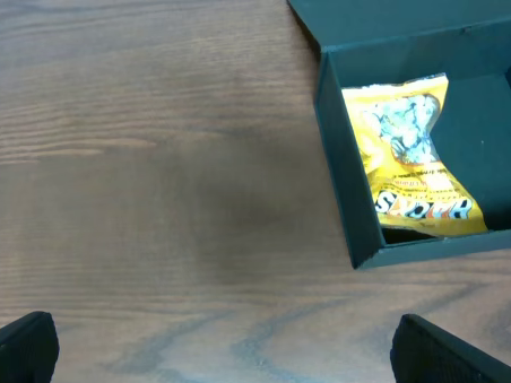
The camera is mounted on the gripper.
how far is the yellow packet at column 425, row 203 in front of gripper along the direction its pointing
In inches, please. About 8.0 inches, forward only.
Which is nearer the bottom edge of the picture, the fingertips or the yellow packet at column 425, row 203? The fingertips are nearer the bottom of the picture than the yellow packet at column 425, row 203.
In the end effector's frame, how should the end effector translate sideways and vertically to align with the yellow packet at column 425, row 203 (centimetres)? Move 17.1 centimetres to the right and 6.2 centimetres down.
